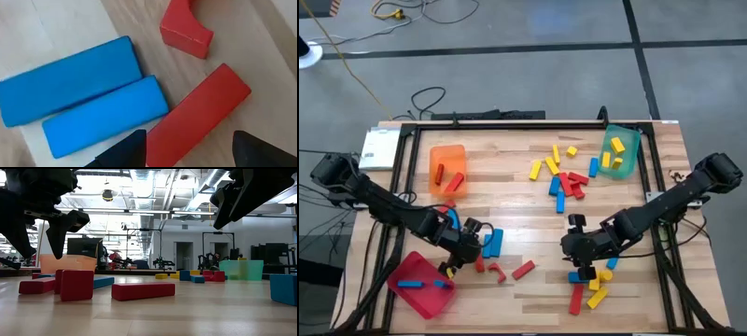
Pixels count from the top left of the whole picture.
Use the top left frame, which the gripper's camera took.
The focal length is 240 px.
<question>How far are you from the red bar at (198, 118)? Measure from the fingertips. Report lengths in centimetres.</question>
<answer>3 centimetres.</answer>
